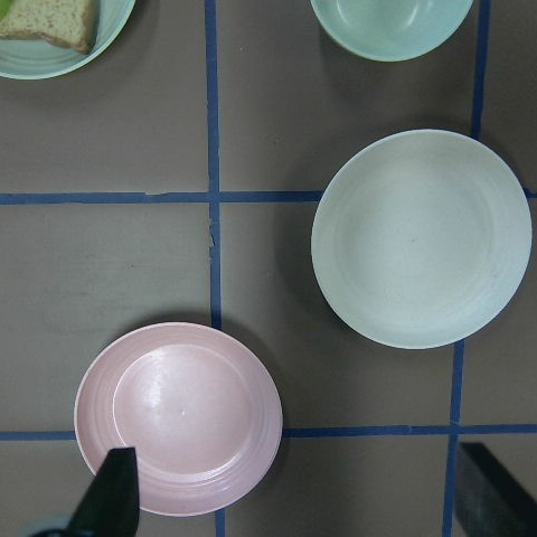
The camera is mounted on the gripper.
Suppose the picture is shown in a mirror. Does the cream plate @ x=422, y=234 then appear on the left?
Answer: yes
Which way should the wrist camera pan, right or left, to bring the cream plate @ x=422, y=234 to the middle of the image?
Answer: right
